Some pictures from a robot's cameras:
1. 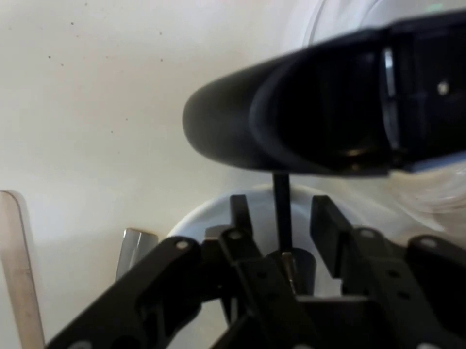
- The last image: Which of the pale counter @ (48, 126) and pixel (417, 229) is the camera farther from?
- Pixel (417, 229)
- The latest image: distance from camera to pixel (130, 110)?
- 19.3cm
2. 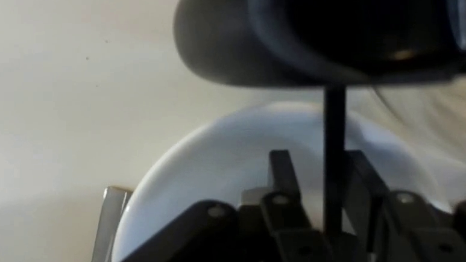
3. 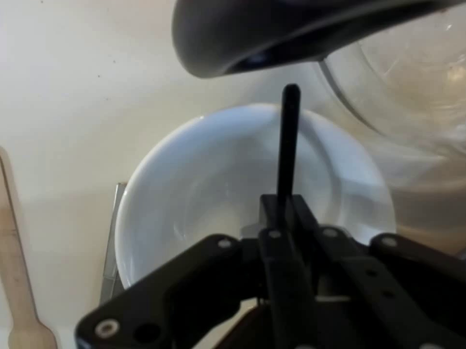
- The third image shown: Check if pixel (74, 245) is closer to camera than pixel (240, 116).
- No
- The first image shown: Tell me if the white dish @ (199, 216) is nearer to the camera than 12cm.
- No
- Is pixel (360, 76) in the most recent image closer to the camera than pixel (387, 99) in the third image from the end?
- No
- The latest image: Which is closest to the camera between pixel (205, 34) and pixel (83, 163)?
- Pixel (205, 34)
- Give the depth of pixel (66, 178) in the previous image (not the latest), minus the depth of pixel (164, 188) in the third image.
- 2.7cm
